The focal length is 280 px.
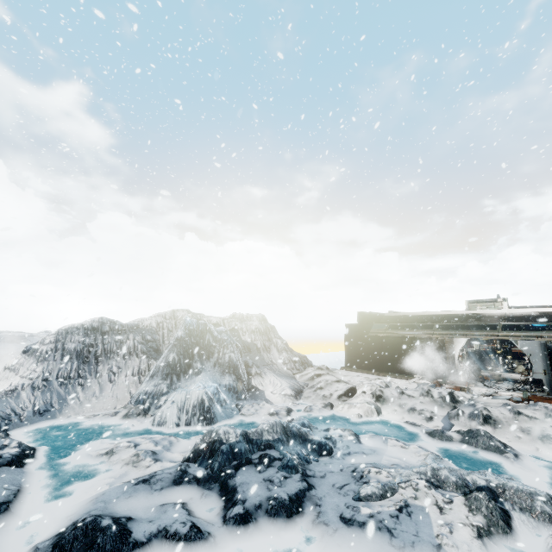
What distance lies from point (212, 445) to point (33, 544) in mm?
4554

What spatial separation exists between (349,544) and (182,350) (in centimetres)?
1503

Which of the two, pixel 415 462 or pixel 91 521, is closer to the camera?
pixel 91 521

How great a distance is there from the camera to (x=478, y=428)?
1201cm

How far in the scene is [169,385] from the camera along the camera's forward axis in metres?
16.3

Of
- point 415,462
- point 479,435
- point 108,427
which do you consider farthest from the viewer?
point 108,427

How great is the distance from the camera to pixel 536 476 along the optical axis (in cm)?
881

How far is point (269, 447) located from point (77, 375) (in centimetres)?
1373

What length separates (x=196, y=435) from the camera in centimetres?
1184

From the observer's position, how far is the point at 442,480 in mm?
7855

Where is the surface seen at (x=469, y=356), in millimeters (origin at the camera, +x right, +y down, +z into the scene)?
(17397, 7245, 24797)

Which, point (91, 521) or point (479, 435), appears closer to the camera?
point (91, 521)

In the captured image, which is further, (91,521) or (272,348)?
(272,348)

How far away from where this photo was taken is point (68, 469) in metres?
9.40

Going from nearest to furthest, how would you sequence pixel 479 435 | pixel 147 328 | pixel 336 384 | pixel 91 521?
pixel 91 521
pixel 479 435
pixel 336 384
pixel 147 328

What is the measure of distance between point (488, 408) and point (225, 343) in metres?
15.6

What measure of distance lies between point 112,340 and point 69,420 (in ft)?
20.4

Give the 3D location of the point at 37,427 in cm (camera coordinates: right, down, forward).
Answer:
(-1122, 712, 1298)

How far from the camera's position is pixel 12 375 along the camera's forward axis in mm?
15531

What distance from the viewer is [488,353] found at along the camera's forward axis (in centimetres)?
2159

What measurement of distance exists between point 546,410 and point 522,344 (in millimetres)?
3804

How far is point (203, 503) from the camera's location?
24.3ft

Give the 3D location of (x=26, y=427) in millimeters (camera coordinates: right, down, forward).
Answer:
(-11584, 7023, 12805)
